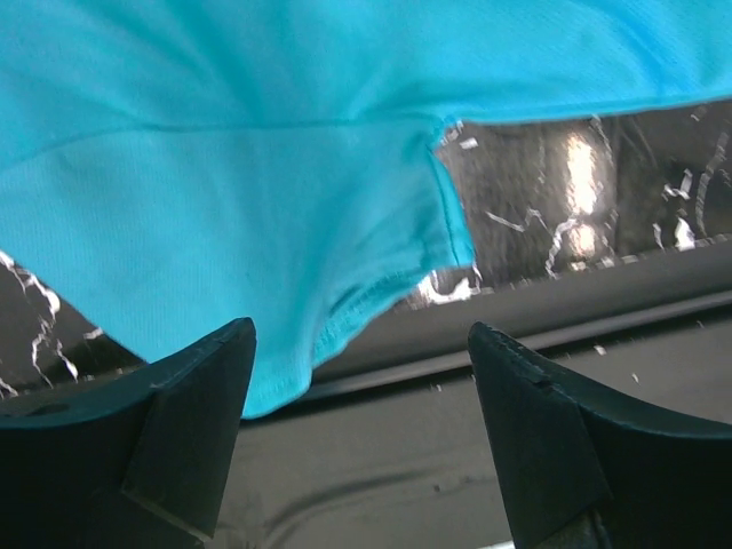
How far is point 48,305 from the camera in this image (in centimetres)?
17.8

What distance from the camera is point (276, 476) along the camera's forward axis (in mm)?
221

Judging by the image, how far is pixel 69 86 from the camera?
146mm

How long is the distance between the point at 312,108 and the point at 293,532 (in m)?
0.211

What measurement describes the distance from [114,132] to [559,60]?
157 millimetres

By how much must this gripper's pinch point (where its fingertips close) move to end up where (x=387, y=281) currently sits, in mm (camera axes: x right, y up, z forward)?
(10, 18, 31)

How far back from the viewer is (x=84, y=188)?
161mm

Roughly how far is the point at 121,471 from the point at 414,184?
0.125 meters

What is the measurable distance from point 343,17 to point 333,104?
0.087 ft

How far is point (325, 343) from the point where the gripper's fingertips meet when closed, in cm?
4.5

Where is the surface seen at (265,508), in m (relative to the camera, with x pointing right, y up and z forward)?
(-0.052, -0.118, 0.227)

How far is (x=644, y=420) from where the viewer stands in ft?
0.238

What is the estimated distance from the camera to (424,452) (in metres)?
0.224

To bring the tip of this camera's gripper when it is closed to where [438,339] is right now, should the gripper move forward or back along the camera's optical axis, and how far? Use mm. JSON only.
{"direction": "forward", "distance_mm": 55}

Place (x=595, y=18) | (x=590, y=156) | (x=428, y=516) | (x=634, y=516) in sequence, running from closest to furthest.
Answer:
(x=634, y=516) → (x=595, y=18) → (x=590, y=156) → (x=428, y=516)

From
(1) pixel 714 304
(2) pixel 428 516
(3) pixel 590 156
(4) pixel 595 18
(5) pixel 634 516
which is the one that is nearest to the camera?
(5) pixel 634 516

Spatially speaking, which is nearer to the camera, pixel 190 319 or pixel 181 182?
pixel 181 182

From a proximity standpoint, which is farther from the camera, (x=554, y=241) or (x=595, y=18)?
(x=554, y=241)

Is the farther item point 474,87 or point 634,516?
point 474,87

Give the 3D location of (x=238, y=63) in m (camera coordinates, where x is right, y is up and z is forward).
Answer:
(-0.042, 0.070, 0.144)

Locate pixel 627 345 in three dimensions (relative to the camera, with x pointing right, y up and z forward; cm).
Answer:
(12.6, -3.3, 21.4)

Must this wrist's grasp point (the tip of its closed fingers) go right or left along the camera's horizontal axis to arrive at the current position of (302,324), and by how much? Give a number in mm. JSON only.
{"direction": "left", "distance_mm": 24}

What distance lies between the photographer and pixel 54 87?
146 mm

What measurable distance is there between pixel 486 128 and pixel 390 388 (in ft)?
0.402

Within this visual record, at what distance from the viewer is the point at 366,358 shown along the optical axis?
0.674ft

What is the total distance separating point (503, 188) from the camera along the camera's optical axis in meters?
0.178

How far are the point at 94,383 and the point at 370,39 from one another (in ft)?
0.591
